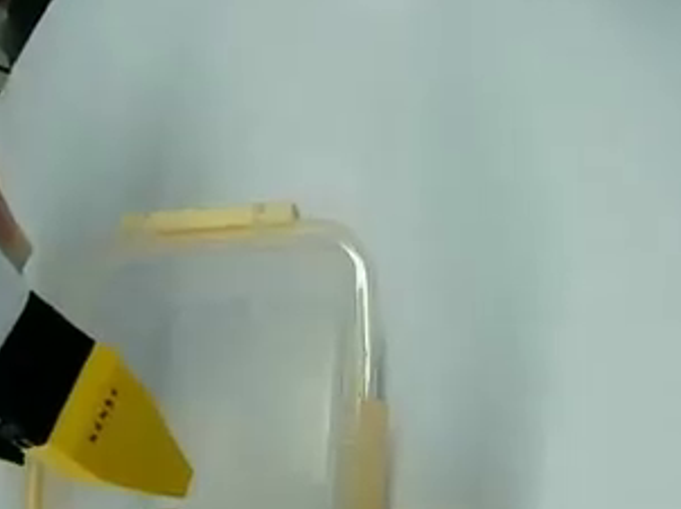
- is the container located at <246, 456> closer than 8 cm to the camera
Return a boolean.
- False
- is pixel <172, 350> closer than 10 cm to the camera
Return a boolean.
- False
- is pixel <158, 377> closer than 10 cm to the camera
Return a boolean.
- False
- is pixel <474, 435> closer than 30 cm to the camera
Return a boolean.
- True
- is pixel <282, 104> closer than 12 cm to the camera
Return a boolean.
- False
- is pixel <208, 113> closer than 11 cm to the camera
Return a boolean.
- False
